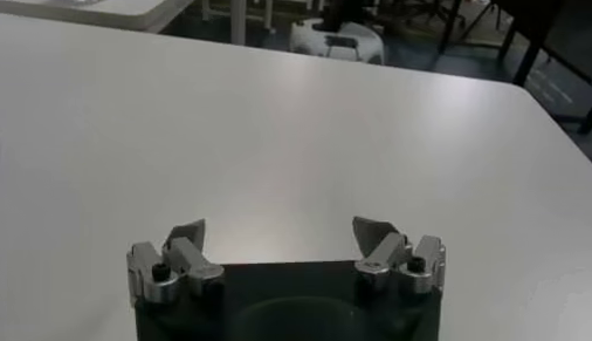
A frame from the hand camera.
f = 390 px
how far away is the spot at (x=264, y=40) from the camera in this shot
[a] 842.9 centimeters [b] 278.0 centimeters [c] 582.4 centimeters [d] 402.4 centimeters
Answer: b
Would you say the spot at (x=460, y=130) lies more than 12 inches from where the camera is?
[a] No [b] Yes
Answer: b
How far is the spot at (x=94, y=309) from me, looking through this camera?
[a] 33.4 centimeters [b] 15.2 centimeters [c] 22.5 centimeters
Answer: c
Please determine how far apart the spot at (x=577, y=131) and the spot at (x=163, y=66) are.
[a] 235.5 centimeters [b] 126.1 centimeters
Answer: a
